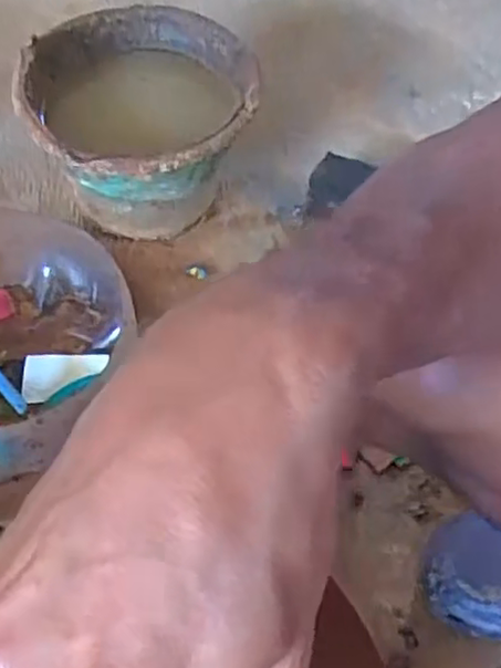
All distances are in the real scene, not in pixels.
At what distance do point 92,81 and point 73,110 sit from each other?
0.126 ft

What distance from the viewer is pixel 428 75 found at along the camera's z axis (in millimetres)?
1029

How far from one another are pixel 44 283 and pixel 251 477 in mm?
632

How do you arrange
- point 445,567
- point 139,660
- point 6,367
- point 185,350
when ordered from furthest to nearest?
point 6,367 → point 445,567 → point 185,350 → point 139,660

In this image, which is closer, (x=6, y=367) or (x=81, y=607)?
(x=81, y=607)

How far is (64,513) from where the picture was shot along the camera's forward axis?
0.523ft

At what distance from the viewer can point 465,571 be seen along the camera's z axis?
0.590 metres

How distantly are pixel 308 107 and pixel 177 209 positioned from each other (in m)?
0.274

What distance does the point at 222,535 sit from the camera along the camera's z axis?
151mm

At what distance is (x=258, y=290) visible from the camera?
0.179m

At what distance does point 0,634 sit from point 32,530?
0.89 inches

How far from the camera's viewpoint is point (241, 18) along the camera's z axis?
109.5cm

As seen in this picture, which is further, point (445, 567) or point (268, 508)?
point (445, 567)

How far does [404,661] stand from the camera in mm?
595

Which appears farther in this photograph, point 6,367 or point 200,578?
point 6,367

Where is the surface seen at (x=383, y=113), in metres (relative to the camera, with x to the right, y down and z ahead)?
(0.180, -0.299, 0.980)

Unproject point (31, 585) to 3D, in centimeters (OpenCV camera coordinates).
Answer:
(-4.8, 5.5, 15.5)

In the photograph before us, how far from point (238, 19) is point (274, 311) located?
40.88 inches

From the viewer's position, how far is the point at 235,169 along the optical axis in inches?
34.10

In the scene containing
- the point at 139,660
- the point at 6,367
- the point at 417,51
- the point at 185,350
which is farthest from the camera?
the point at 417,51

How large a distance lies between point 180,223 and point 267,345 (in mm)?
671

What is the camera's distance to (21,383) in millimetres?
706

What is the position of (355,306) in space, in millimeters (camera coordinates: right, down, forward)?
(26, -7, 178)
